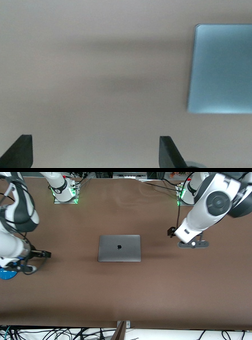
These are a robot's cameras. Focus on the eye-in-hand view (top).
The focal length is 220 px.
**Question:** How far vertically does the laptop at (239, 70) sit from the gripper's forward line, in the gripper's own frame? Answer in a sentence.
**Answer:** From the hand camera's perspective, the laptop at (239, 70) is offset from the gripper centerline by 0.7 cm up.

**Question:** Along the gripper's pointing direction, how far is the fingertip plane from the laptop at (239, 70)? Answer in a sentence.
**Answer:** Depth-wise, along the approach, the laptop at (239, 70) lies in front of the fingers by 31.6 cm.

**Question:** The laptop at (239, 70), relative to the gripper: left side or right side? Answer in a sentence.
**Answer:** To grasp the laptop at (239, 70), the jaws have to slide right.

